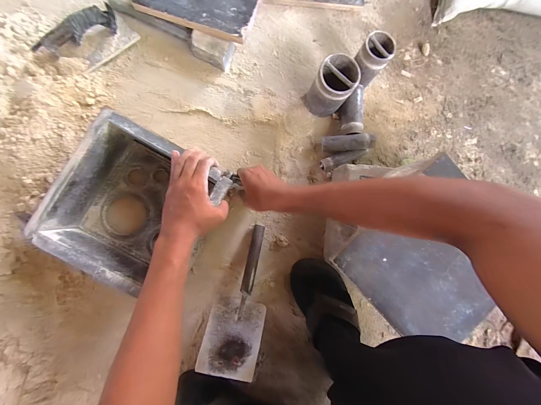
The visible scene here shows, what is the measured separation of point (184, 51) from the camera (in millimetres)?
492

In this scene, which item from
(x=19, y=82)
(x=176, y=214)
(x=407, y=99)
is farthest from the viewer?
(x=407, y=99)

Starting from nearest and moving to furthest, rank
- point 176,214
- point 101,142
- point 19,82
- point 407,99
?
point 176,214, point 101,142, point 19,82, point 407,99

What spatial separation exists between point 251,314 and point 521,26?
928 mm

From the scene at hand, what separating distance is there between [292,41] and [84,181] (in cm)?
50.4

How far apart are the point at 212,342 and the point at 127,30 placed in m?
0.644

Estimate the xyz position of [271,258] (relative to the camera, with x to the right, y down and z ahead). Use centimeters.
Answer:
(0.3, 12.0, 50.0)

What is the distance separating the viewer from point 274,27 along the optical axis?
1.686ft

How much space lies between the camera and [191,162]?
0.358m

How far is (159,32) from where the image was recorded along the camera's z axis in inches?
19.03

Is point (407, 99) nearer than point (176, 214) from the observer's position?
No

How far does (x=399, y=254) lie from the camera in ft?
1.146

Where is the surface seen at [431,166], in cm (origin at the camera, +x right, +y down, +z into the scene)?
(24.5, -5.5, 35.4)

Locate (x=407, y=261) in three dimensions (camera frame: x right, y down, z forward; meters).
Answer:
(0.208, 0.090, 0.353)

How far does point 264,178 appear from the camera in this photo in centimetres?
40.0

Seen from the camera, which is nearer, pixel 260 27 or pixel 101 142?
pixel 101 142

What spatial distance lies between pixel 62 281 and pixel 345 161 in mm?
618

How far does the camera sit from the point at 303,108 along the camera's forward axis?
51.5 cm

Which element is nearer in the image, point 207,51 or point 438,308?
point 438,308

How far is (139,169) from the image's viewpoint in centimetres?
46.5

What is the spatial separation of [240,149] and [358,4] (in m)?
0.428

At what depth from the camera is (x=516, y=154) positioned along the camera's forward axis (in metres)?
0.556

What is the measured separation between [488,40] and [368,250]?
25.23 inches
